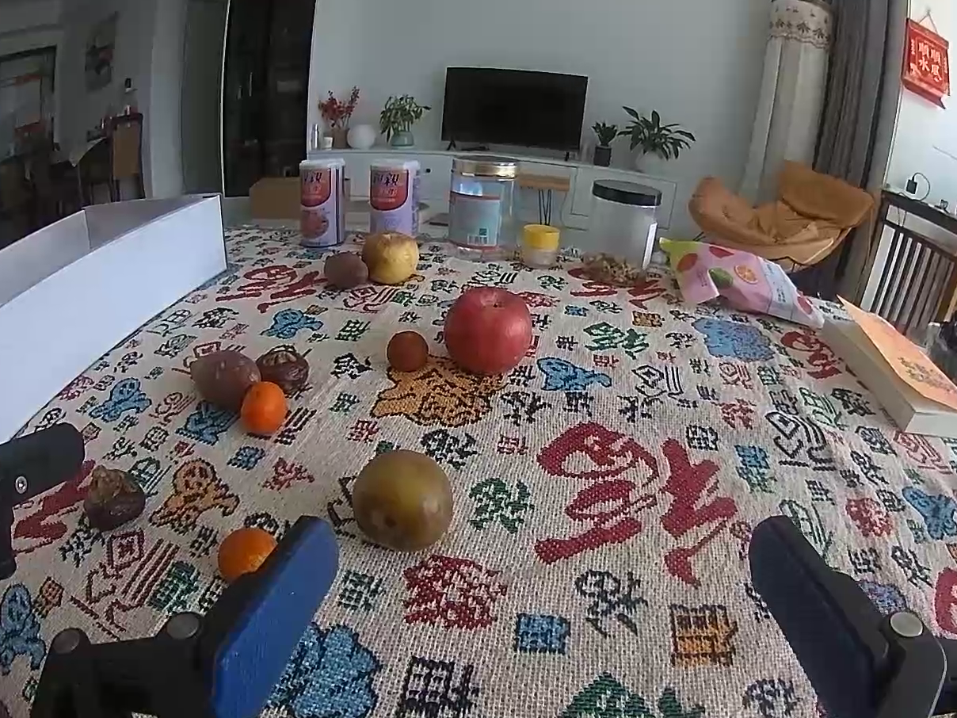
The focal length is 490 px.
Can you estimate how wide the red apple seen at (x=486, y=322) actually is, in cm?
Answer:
6.3 cm
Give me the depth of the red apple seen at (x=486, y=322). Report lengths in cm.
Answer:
33.5 cm
